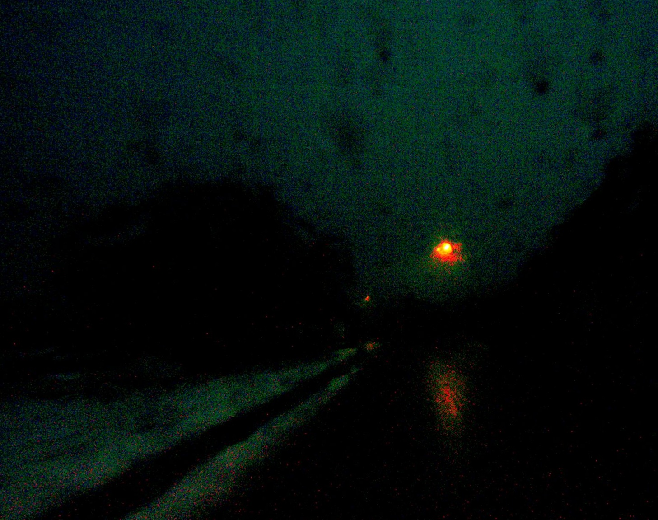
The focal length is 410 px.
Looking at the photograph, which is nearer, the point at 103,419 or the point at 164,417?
the point at 164,417

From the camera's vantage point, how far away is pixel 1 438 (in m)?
8.31

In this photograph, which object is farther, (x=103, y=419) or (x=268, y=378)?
(x=268, y=378)

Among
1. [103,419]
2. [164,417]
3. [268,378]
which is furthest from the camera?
[268,378]

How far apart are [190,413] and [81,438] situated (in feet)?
5.27

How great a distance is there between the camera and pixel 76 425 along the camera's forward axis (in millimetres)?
8509

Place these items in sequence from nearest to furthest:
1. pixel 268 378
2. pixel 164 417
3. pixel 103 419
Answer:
pixel 164 417 < pixel 103 419 < pixel 268 378

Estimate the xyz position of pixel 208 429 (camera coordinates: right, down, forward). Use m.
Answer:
(-1.80, 2.65, 6.49)

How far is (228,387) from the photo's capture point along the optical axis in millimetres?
11261

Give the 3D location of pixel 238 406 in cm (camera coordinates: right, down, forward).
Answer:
(-173, 293, 823)

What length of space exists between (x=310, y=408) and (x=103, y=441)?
3251mm

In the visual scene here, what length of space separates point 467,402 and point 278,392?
441 cm

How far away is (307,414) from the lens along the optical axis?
730cm

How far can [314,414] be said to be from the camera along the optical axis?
740cm

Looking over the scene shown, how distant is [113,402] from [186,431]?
7592 millimetres

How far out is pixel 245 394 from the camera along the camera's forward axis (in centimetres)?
952

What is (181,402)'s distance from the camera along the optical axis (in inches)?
387

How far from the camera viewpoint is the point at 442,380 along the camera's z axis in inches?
454

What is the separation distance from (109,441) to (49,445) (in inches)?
54.4

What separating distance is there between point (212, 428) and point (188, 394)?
19.5 feet

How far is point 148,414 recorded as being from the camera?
8.70 m

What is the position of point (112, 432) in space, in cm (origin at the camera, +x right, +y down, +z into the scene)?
(-341, 286, 717)
